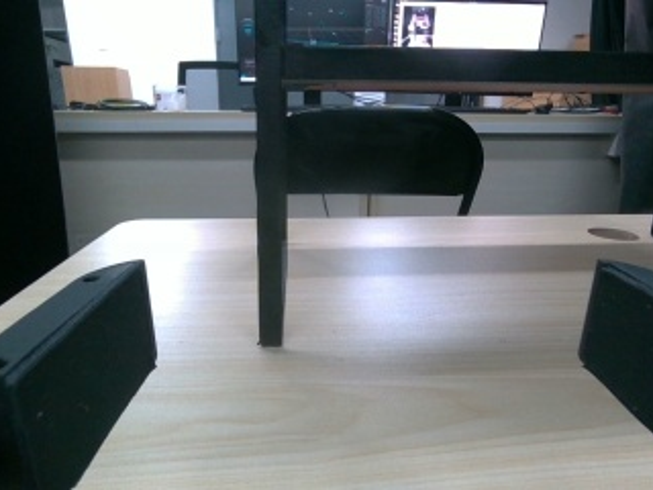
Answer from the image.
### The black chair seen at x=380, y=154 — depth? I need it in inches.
31.8

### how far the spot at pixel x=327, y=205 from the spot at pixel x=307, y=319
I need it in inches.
46.8

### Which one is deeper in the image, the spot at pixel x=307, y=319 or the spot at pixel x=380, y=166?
spot at pixel x=380, y=166

